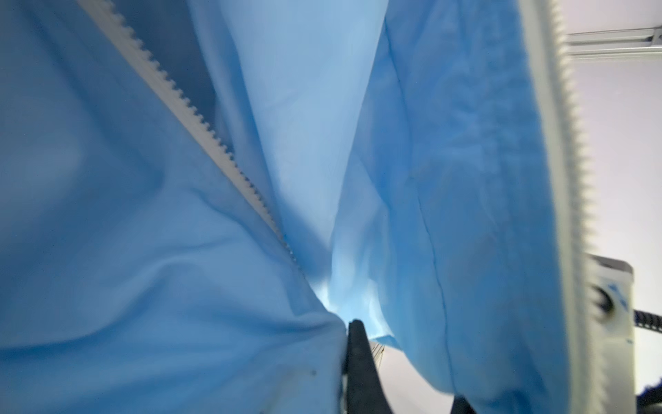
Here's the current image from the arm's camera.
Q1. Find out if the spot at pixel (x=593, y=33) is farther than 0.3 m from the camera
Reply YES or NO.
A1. YES

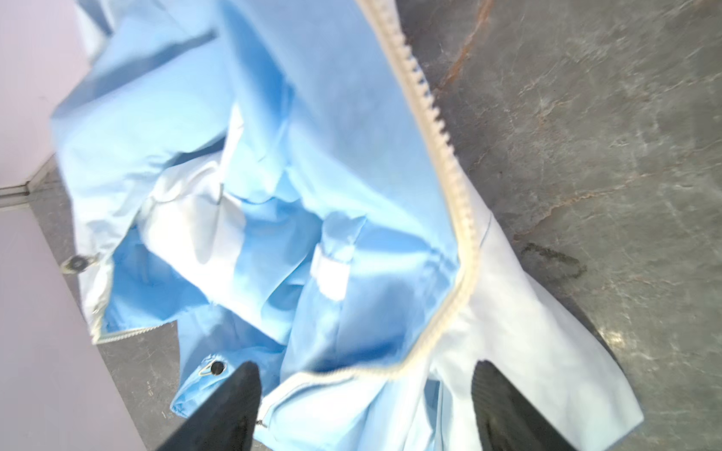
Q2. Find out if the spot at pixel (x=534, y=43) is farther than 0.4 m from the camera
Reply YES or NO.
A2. NO

